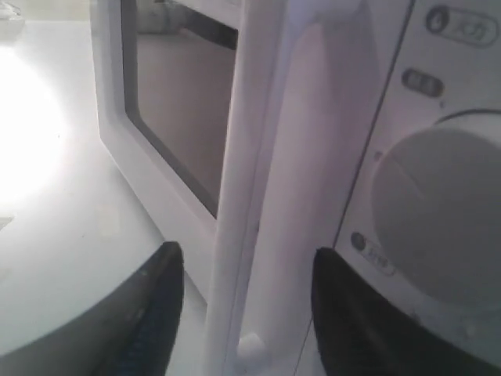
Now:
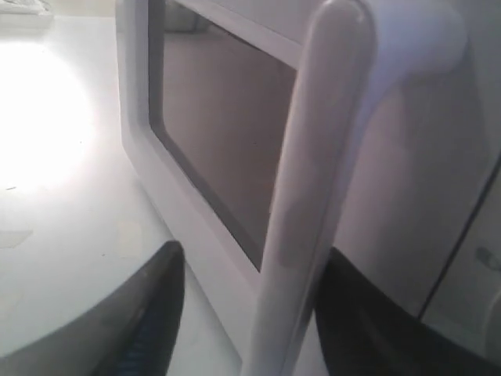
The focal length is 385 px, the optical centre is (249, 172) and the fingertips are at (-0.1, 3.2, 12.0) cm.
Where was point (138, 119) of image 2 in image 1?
[115, 109]
